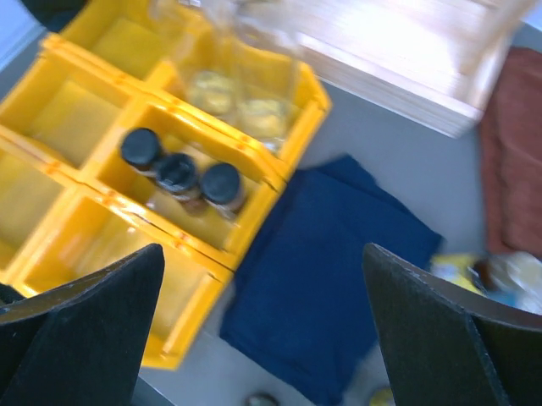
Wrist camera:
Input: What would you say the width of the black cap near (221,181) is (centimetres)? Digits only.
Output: 3.8
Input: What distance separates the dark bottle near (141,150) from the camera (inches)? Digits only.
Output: 12.6
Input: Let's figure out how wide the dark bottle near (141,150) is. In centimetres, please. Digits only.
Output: 4.0
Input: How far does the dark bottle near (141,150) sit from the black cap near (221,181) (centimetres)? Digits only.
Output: 8.4
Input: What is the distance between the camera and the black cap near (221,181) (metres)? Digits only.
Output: 0.314
